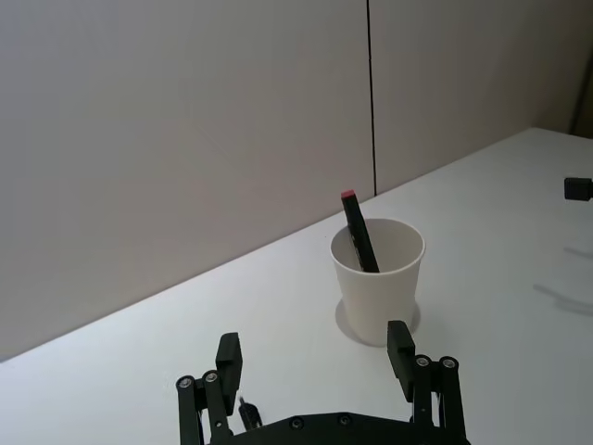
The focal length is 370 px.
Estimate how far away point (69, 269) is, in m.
0.416
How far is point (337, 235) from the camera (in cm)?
35.0
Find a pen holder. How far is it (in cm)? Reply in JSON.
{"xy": [375, 298], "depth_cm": 32.9}
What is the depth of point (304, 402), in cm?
33.6
